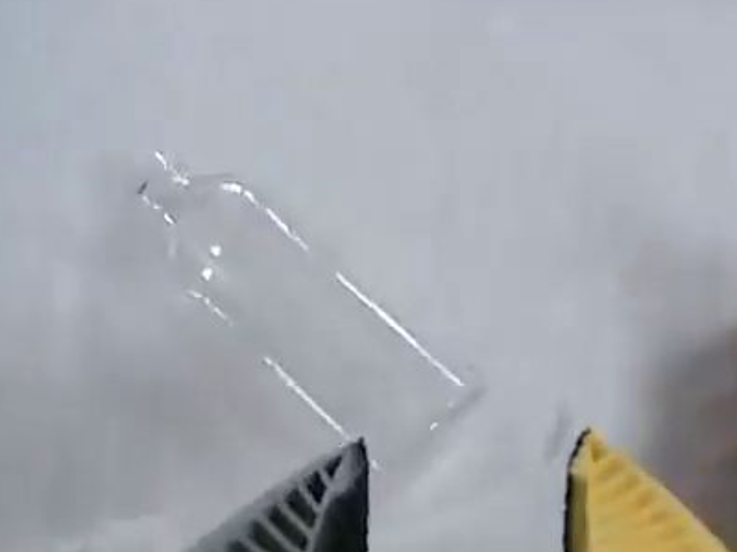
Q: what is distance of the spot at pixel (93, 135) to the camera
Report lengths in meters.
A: 0.281 m
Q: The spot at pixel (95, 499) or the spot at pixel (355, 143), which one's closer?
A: the spot at pixel (95, 499)
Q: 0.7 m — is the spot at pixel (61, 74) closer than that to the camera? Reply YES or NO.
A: YES
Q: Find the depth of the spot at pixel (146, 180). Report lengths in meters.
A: 0.273 m
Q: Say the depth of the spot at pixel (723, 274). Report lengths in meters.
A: 0.259 m
